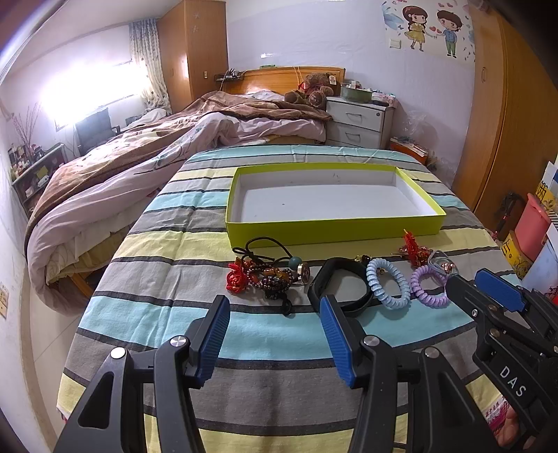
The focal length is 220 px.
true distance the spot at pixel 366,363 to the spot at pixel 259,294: 129 mm
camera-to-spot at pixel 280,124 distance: 1013 mm
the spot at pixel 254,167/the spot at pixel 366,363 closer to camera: the spot at pixel 366,363
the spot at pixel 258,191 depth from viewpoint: 316 mm
